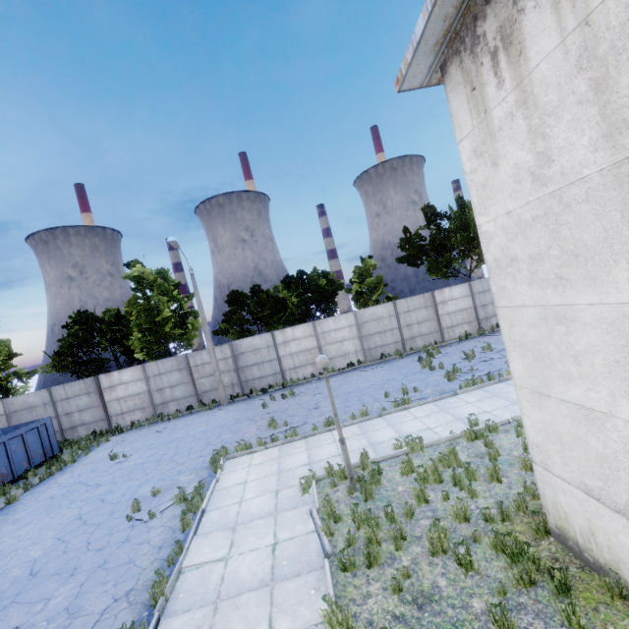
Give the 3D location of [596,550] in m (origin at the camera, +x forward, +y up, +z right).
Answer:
(4.40, -3.31, 3.94)

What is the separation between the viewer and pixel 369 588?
5.14 m

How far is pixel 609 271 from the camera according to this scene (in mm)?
3301

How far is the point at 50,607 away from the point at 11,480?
40.0ft

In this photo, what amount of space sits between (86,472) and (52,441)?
5.52m

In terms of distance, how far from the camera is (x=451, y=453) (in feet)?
26.1

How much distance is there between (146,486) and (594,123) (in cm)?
1414

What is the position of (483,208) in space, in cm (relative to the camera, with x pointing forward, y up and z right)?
(494, 166, 265)

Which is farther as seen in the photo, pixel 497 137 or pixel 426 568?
pixel 426 568

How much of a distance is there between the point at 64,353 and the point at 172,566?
21.9 metres

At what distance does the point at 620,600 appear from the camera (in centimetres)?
411

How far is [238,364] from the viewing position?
69.6 ft

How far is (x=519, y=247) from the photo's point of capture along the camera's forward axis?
4414mm

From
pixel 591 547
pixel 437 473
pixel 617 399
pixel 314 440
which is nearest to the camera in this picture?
pixel 617 399

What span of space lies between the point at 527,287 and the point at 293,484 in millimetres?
7654

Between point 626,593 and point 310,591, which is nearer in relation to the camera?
point 626,593

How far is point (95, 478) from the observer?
13.0 meters

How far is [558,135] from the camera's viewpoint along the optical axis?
348 cm

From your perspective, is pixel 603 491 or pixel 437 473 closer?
pixel 603 491

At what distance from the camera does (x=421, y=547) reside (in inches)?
223

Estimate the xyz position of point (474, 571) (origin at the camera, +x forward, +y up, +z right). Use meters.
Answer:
(4.95, -4.04, 2.51)

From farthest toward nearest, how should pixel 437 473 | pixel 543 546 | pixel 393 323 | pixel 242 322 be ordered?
pixel 242 322
pixel 393 323
pixel 437 473
pixel 543 546

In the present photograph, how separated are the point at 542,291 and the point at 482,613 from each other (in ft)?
14.8
